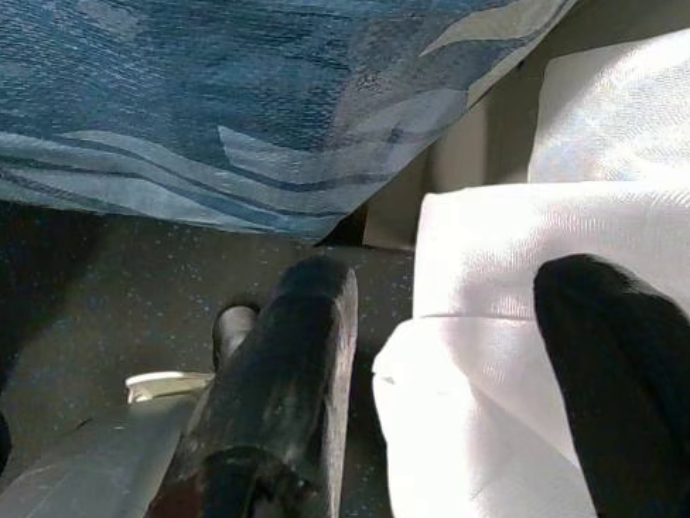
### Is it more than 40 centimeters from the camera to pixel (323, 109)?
Nope.

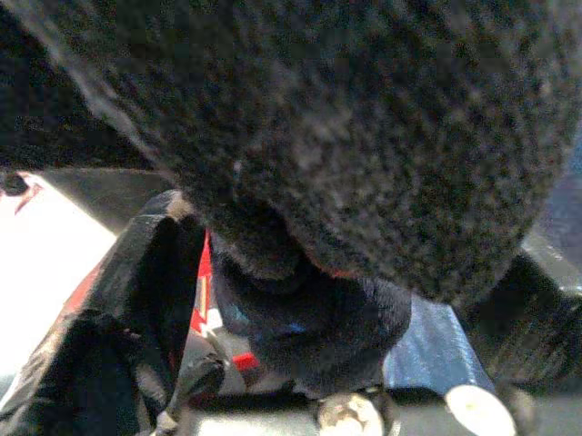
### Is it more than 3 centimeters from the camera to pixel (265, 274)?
Yep.

